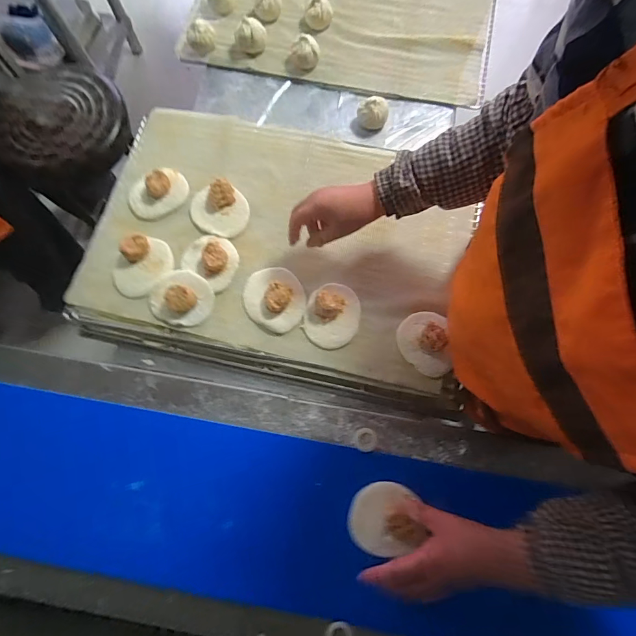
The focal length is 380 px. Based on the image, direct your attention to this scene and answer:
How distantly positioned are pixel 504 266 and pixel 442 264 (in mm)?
326

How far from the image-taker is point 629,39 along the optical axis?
0.203 metres

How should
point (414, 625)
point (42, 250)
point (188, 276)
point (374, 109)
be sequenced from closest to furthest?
1. point (414, 625)
2. point (188, 276)
3. point (374, 109)
4. point (42, 250)

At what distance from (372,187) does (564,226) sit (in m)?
0.286

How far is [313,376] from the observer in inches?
22.23

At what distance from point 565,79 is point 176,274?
1.694 feet

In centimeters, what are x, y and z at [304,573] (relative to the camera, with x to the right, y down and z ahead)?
(-1.9, 34.8, 51.6)

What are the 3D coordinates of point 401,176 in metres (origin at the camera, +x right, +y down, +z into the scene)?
(0.102, -0.172, 0.461)

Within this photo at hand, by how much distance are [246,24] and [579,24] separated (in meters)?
0.664

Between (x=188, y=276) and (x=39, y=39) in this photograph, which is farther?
(x=39, y=39)

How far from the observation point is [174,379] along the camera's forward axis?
0.548m

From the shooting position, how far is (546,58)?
29.4 cm

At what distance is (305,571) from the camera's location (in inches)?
20.38

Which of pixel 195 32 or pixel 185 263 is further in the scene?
pixel 195 32

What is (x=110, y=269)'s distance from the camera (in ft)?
1.961

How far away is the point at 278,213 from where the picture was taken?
64.3 centimetres

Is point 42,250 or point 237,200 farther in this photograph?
point 42,250

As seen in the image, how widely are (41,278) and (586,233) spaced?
1.347 meters

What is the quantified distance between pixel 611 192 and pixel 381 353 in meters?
0.375

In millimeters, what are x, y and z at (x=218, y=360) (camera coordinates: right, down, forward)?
(-151, 65, 575)

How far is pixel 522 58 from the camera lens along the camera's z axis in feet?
6.984

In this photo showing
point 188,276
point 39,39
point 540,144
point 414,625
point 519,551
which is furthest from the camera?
point 39,39

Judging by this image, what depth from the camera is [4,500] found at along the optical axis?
503mm
